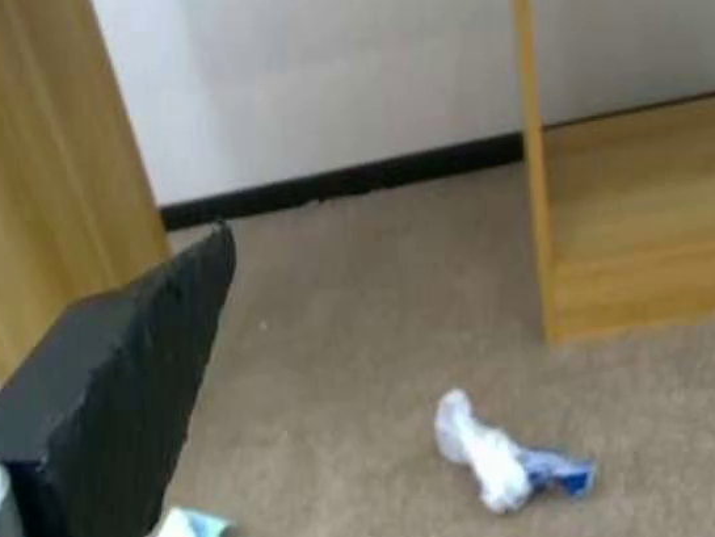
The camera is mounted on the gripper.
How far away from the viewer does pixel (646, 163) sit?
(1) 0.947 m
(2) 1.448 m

1

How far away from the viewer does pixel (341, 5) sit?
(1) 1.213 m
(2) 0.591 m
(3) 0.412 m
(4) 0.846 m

1

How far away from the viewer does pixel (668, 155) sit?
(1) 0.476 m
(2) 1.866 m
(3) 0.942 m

3

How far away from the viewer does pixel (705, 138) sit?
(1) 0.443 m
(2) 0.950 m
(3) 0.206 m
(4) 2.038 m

2

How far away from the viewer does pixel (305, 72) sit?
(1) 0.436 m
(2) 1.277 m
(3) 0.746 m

2

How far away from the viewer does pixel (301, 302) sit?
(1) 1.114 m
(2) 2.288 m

1

